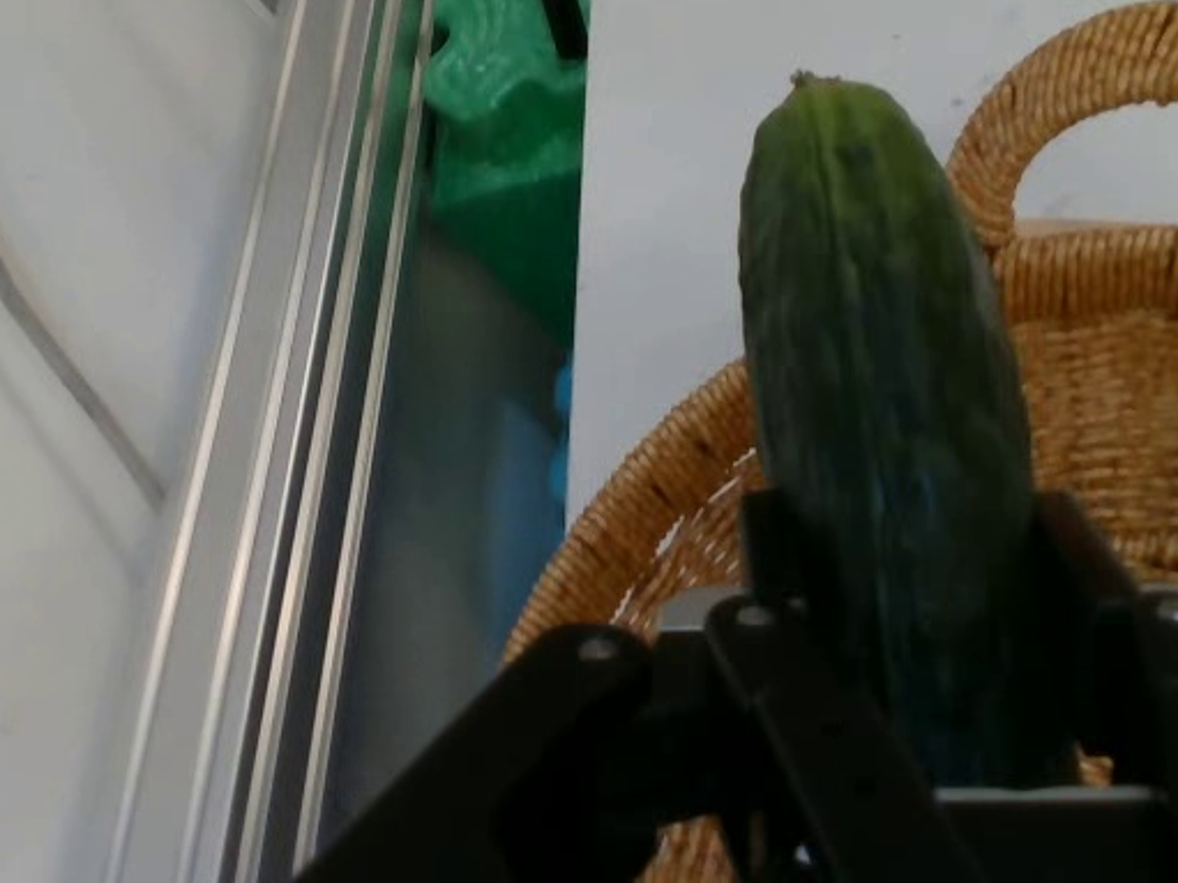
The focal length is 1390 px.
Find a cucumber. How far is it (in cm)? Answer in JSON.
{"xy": [884, 446], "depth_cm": 15.6}
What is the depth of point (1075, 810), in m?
0.109
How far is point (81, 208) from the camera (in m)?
0.565
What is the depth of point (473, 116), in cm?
66.5
